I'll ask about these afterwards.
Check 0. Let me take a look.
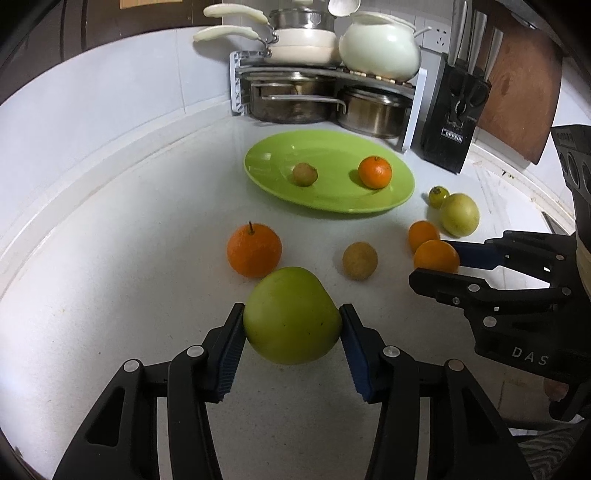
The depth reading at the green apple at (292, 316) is 0.09 m.
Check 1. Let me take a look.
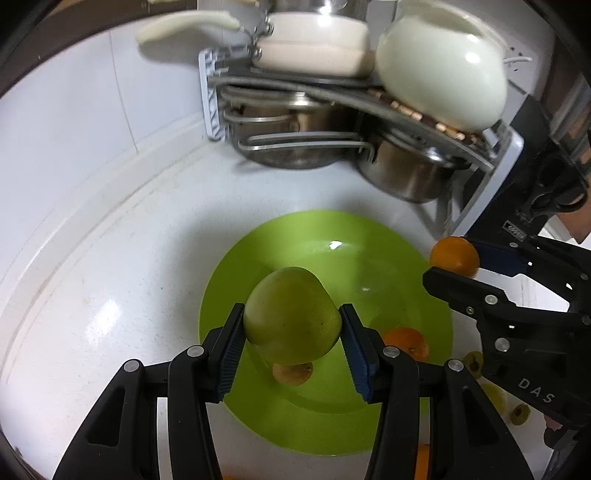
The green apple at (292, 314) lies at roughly 0.09 m from the camera.
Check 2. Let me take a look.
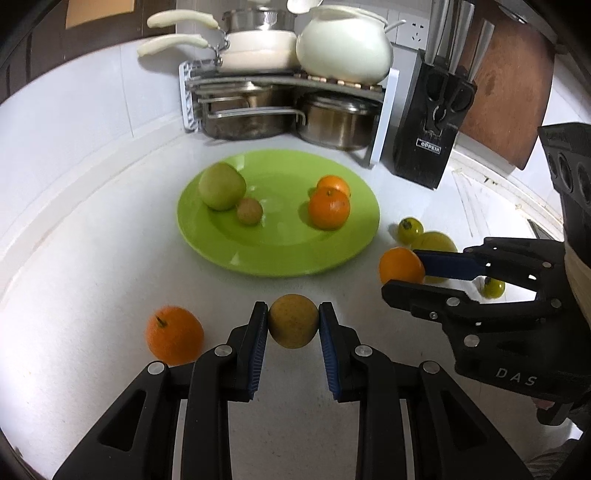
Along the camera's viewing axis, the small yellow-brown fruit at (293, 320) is 0.11 m out.
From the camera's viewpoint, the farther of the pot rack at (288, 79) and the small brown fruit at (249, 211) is the pot rack.
